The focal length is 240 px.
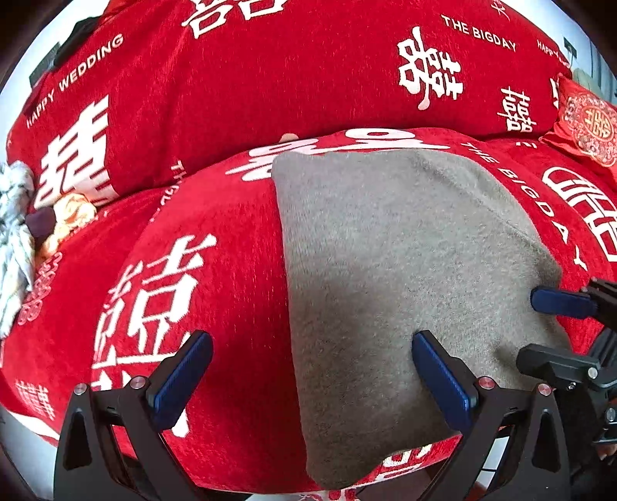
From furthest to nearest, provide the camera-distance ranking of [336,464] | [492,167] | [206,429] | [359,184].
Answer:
[492,167] > [359,184] > [206,429] > [336,464]

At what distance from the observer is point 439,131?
1.389 feet

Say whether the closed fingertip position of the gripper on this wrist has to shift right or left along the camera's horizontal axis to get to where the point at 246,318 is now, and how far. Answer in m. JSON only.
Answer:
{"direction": "left", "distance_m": 0.046}

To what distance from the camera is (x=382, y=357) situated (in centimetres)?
9.5

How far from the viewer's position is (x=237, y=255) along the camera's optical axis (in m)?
0.207

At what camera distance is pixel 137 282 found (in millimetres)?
214

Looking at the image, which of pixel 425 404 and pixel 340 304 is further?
pixel 340 304

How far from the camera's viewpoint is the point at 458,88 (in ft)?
1.169

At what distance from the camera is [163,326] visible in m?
0.169

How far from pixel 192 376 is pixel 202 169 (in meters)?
0.475

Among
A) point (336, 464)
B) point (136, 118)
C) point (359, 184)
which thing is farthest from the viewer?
point (136, 118)

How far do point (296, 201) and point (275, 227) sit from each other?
0.065 metres

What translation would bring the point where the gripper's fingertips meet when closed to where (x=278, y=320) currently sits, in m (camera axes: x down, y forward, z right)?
(0.006, 0.032, -0.022)

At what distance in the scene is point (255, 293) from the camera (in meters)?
0.178

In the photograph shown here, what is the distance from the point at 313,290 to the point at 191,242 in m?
0.180

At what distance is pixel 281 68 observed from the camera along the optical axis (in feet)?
1.073

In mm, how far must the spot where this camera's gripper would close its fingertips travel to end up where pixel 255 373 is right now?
54

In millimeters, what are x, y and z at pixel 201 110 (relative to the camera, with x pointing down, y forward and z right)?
(-297, 355, -212)

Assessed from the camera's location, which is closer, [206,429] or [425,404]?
[425,404]

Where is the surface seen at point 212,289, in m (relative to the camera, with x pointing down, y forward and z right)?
(0.022, 0.185, -0.081)

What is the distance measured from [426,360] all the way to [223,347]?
0.434ft

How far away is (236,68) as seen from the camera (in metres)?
0.317

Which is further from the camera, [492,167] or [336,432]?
[492,167]

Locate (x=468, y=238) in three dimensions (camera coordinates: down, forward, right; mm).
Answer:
(-16, 131, 104)

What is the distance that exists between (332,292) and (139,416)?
0.320 feet

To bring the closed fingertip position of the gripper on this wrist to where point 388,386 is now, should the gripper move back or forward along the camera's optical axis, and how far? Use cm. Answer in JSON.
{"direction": "back", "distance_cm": 4.3}

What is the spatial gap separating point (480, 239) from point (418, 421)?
119mm
